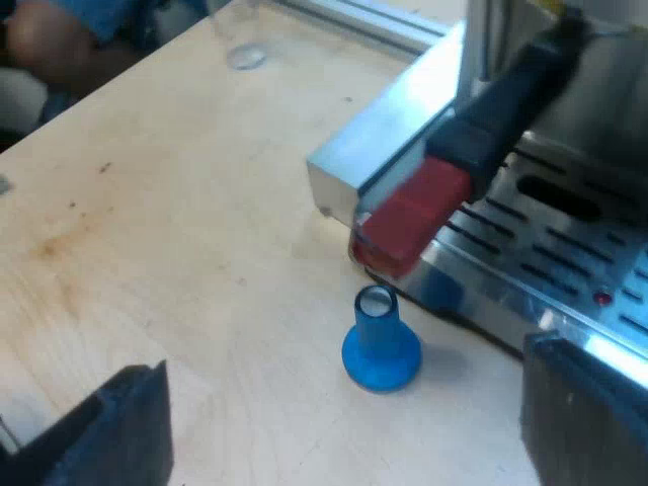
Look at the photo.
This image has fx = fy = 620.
Between the blue tamper at (380,349) and the handle at (506,101), the lens is nearest to the handle.
When the point at (74,398) and the point at (325,60) are compared by camera distance, the farther is the point at (325,60).
A straight line from the point at (15,238) to the blue tamper at (380,349) would be 326 mm long.
Comparing the point at (293,135) with the point at (277,392), the object at greater depth is the point at (293,135).
From the handle at (506,101) to the point at (325,60) it is 390 mm.
From where the picture was taken, the point at (388,293) is about 352 mm away.
Of the point at (511,29) and the point at (15,238), the one with the larger depth is the point at (15,238).
